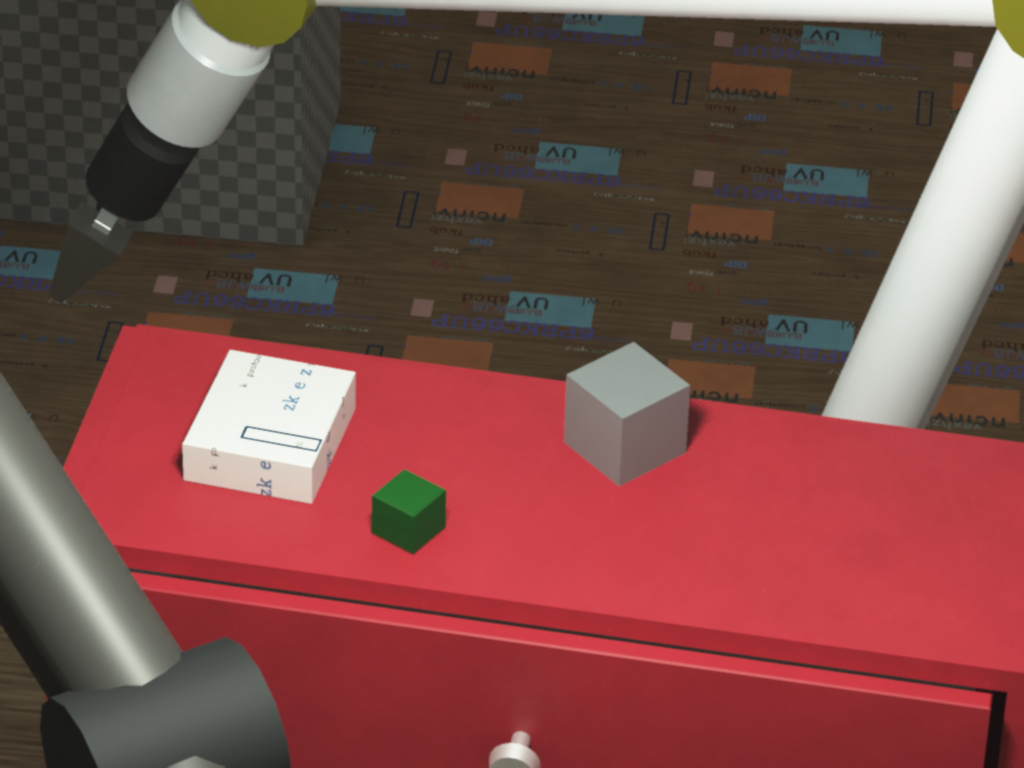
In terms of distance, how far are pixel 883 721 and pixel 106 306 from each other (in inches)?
81.54

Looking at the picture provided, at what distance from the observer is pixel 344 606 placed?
228.2 centimetres

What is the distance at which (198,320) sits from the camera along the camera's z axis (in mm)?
4206

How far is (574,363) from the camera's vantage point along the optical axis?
4.17 metres

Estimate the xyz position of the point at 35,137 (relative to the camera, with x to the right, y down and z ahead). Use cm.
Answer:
(-46.9, -24.3, 425.2)

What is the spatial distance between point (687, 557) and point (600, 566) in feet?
0.15

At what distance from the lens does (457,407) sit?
7.833ft

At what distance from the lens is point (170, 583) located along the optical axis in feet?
7.53

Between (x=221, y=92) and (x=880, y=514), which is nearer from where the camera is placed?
(x=880, y=514)

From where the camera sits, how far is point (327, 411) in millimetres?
2340

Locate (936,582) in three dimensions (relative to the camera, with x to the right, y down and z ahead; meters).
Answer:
(0.224, 0.105, 2.282)

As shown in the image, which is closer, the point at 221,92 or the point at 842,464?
the point at 842,464

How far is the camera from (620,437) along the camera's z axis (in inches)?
91.20

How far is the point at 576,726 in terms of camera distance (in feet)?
7.53

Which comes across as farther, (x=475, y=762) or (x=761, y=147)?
(x=761, y=147)

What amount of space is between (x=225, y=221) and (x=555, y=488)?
6.529 ft

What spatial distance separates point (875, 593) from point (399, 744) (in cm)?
27.1
